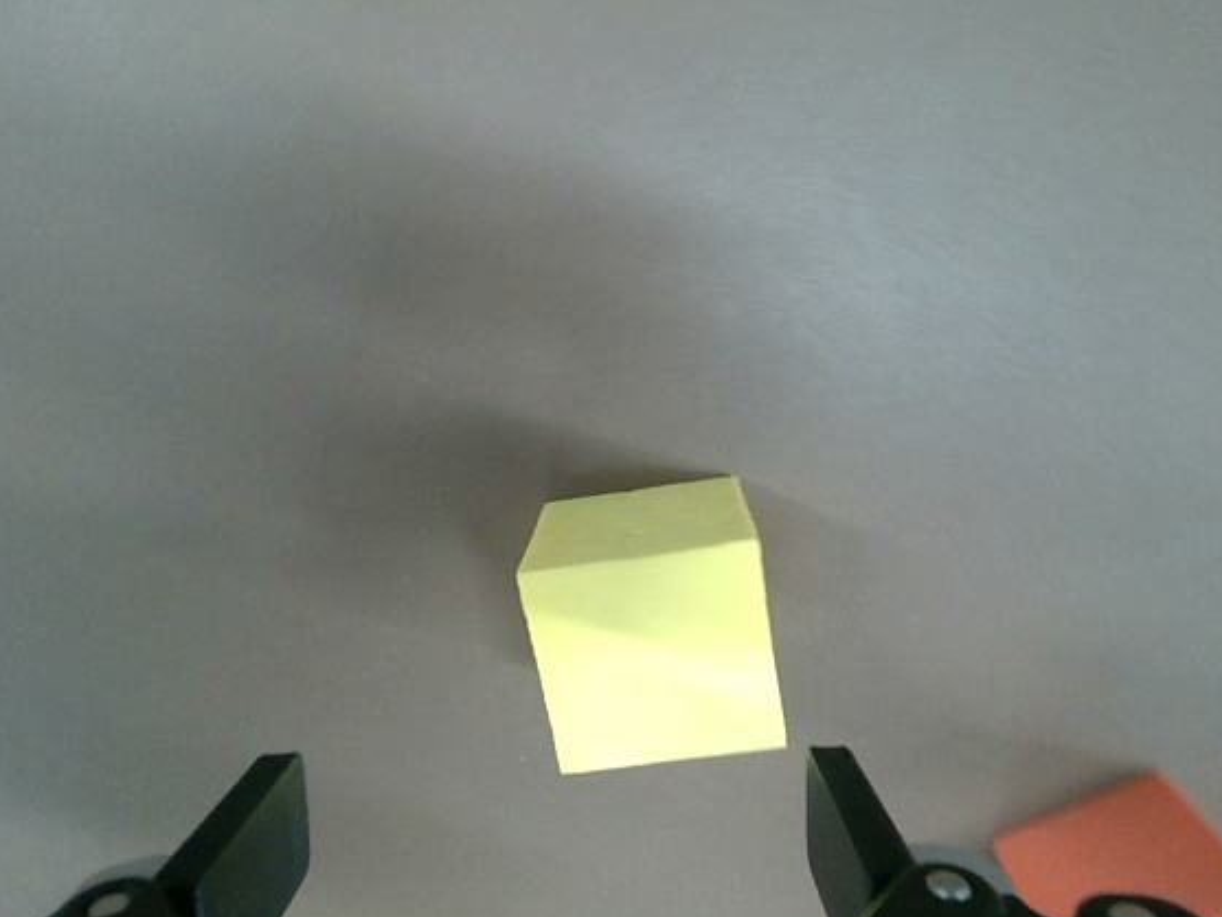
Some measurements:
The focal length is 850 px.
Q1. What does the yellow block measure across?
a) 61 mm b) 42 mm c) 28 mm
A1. a

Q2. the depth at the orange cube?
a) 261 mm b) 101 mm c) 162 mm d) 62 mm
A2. a

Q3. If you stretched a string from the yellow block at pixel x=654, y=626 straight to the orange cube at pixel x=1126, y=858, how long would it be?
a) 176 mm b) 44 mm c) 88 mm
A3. a

